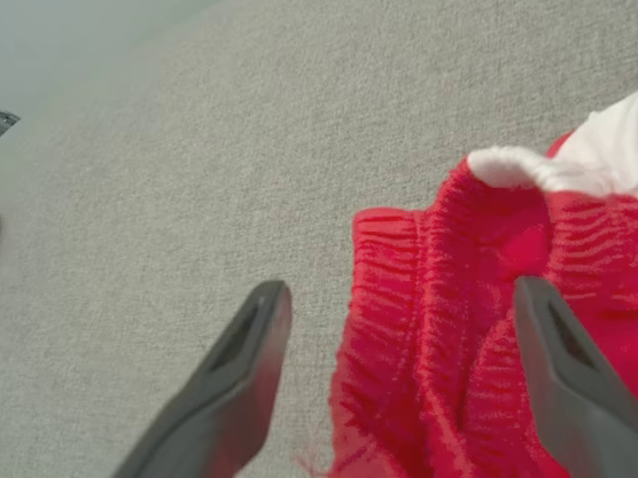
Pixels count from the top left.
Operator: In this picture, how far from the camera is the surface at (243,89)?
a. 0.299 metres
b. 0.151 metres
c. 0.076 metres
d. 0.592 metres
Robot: a
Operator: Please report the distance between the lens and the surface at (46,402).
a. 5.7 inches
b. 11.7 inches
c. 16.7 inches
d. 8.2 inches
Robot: b
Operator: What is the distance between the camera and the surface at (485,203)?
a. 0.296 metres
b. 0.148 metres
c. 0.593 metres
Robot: b
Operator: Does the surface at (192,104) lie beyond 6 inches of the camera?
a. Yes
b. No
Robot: a
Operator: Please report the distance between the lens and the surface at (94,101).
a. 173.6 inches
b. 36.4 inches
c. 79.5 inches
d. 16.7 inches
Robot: d
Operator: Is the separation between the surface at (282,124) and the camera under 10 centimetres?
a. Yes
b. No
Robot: b
